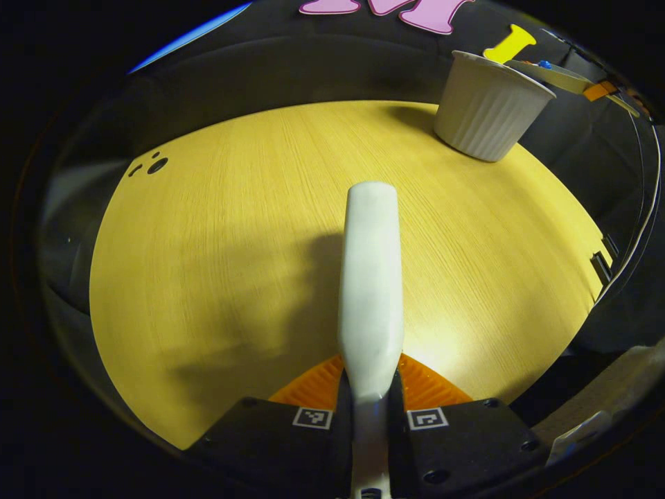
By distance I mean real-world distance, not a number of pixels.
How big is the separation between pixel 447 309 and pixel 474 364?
7.5 cm

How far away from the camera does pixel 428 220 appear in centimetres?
24.0

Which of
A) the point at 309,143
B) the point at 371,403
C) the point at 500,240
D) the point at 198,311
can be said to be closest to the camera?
the point at 371,403

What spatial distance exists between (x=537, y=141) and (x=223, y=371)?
85.8 centimetres

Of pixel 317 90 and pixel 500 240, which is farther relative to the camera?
pixel 317 90

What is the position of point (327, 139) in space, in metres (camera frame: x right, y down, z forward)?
(-0.014, -0.199, 0.317)

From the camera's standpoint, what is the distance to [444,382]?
0.275ft

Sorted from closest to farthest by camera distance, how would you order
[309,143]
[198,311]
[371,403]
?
[371,403]
[198,311]
[309,143]

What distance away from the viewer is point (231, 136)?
33.0 centimetres

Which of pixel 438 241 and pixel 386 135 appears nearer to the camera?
pixel 438 241

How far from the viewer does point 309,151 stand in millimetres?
299

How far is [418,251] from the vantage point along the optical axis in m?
0.219

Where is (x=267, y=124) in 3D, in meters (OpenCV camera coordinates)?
(-0.135, -0.267, 0.348)

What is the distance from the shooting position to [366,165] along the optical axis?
284 millimetres

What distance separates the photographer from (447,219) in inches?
9.53

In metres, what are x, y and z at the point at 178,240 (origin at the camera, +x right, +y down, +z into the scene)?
(-0.188, -0.014, 0.221)

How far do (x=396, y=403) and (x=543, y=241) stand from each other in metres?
0.357

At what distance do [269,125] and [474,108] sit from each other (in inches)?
14.27

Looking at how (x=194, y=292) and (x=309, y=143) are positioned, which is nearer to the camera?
(x=194, y=292)

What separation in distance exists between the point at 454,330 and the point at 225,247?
25.2 cm

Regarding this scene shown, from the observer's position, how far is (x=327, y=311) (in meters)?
0.190

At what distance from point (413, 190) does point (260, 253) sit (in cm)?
20.3

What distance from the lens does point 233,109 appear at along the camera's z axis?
0.347m
